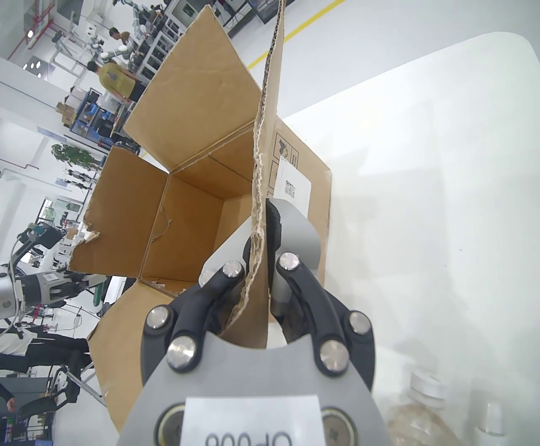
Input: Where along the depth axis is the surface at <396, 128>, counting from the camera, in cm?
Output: 28.9
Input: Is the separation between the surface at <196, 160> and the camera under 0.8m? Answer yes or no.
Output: Yes.
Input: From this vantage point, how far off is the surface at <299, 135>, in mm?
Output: 429
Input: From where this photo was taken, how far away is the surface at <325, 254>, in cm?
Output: 30.2
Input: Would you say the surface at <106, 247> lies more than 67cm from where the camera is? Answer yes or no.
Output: No.
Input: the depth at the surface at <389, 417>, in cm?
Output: 19.6
